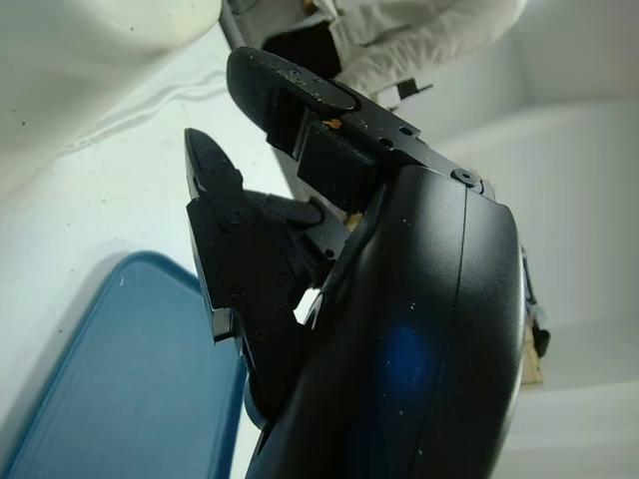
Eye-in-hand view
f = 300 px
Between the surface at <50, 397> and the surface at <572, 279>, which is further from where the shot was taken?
The surface at <572, 279>.
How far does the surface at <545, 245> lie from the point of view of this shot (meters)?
2.744 metres.
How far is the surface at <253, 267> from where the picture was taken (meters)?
0.078 metres.
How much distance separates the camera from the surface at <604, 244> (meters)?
2.612 metres.
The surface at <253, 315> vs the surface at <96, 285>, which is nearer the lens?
The surface at <253, 315>.
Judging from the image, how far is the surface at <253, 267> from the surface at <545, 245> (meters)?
3.459 metres.
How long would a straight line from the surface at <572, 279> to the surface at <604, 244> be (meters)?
0.399 metres.
